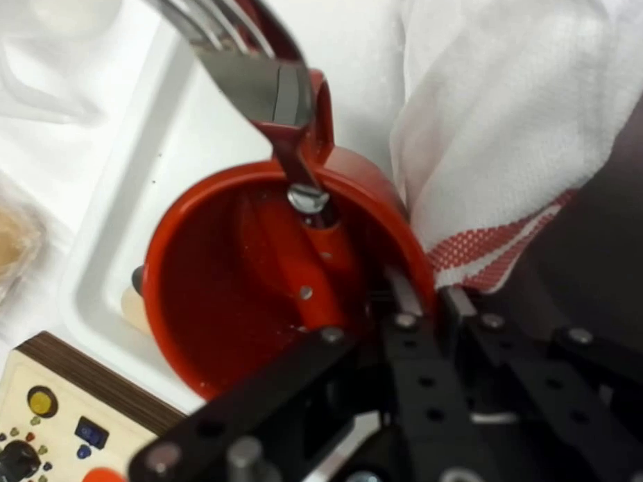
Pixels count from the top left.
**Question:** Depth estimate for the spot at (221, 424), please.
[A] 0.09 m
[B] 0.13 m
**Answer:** [A] 0.09 m

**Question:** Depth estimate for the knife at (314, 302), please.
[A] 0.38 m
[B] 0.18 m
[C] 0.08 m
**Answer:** [B] 0.18 m

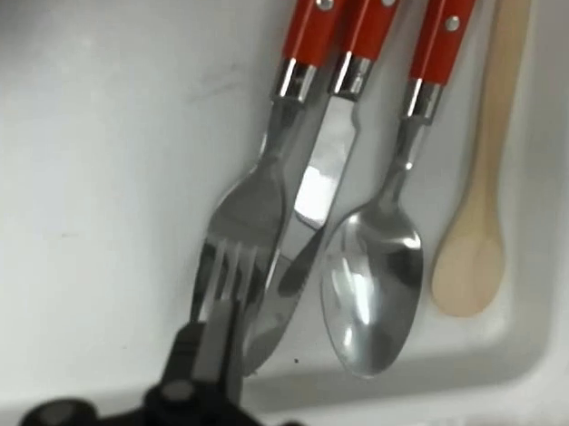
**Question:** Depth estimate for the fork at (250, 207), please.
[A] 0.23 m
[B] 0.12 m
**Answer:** [A] 0.23 m

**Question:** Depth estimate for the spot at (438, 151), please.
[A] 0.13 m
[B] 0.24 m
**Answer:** [B] 0.24 m

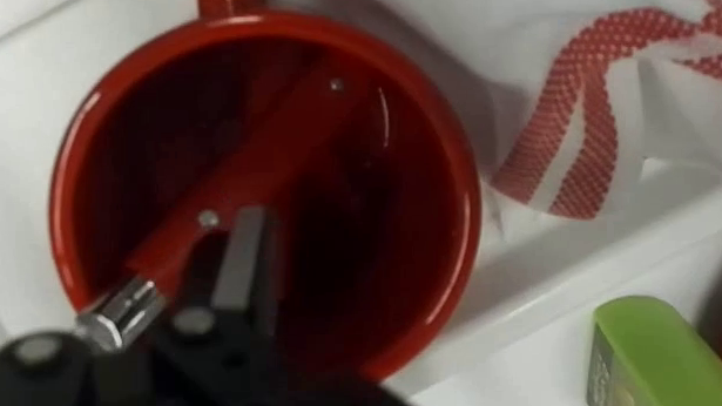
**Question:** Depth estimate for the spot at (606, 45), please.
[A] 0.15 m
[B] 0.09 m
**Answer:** [A] 0.15 m

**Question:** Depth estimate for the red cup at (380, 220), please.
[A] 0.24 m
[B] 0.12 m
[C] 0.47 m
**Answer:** [A] 0.24 m

